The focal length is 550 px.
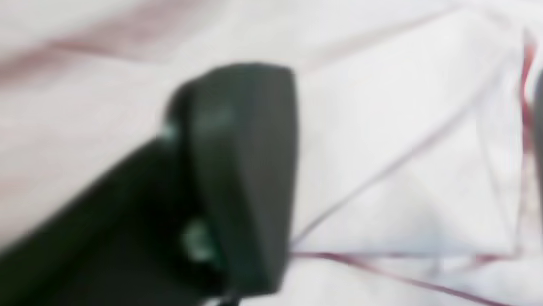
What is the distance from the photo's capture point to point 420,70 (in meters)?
0.184

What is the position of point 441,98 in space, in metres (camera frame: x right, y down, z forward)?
(0.057, -0.019, 0.179)

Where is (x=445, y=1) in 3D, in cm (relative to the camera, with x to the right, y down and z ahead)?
(6.2, -5.4, 18.7)

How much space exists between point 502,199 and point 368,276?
5.2cm

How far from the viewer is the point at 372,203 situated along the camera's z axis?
0.591 ft

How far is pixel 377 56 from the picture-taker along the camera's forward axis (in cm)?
18.9

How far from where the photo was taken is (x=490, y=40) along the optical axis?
0.584ft

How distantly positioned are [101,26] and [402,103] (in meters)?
0.118

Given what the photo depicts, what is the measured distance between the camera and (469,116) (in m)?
0.178

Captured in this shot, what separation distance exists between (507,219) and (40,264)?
0.474 ft

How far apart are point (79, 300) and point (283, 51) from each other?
0.147 meters

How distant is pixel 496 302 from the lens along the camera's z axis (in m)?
0.176

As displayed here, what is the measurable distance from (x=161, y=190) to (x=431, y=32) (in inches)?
5.10

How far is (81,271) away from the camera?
7.4 centimetres

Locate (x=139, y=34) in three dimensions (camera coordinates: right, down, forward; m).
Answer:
(-0.047, -0.045, 0.225)

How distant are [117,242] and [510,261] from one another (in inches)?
5.45

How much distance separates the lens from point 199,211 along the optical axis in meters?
0.092

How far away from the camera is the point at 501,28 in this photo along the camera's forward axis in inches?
7.00
